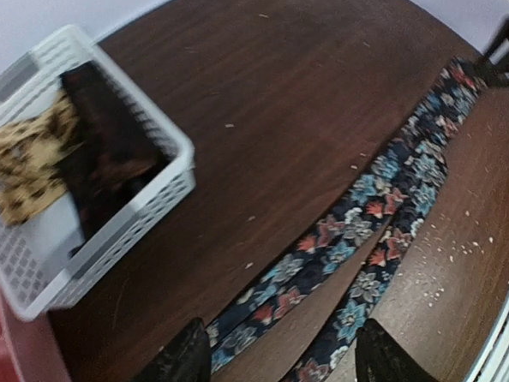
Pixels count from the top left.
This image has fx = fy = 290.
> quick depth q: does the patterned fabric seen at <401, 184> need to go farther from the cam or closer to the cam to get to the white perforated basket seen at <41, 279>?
closer
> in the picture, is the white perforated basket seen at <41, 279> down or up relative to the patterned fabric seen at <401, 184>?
down
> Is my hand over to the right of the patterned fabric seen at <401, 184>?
No.
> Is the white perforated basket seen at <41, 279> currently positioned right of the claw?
No.
